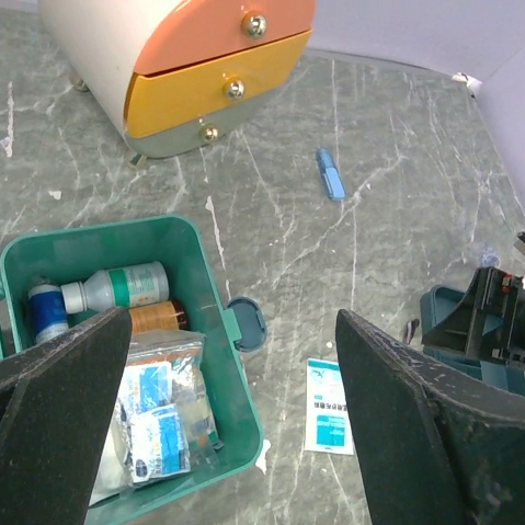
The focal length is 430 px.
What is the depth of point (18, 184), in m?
0.463
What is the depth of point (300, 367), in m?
0.504
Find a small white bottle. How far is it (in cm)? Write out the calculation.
Pixel: (136, 285)
Opposite edges: (63, 296), (166, 281)
Apparent size = √((166 − 63)² + (296 − 281)²) = 104 px
Real size ≈ 9.7 cm
Depth = focal length × real size / apparent size = 430 × 9.7 / 104 = 40.1 cm
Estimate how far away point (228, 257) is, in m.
0.524
